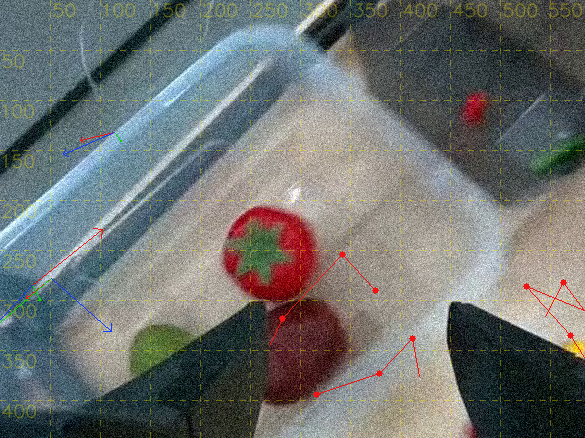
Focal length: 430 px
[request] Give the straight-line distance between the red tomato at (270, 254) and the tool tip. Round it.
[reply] 19 centimeters
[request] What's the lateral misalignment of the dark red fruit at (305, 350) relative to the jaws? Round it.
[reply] 2 centimeters left
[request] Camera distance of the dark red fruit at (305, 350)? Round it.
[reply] 28 centimeters
